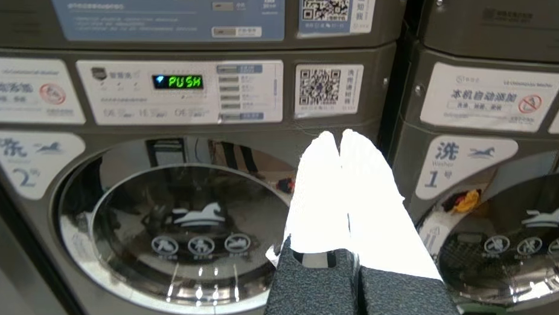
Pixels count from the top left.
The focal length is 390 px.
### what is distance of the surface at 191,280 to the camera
That's 35.3 in.

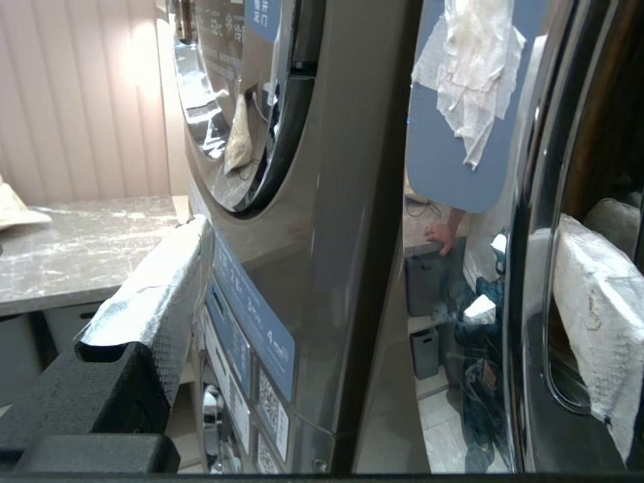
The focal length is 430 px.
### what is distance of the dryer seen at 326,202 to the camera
That's 14.3 in.

